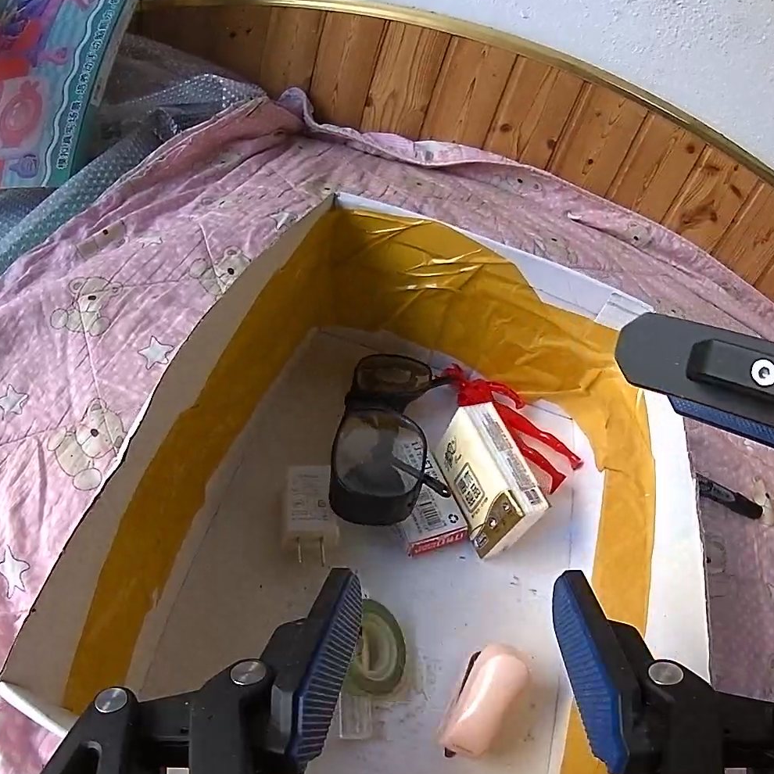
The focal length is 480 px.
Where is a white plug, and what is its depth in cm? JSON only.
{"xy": [308, 509], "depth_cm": 24.7}
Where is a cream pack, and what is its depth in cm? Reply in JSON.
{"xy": [492, 485], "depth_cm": 25.9}
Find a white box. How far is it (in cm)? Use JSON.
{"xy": [679, 521], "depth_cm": 19.7}
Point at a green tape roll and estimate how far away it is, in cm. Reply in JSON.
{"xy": [382, 650], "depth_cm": 23.0}
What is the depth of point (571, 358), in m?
0.332
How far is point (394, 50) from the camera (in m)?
0.467
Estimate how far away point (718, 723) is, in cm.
6.1
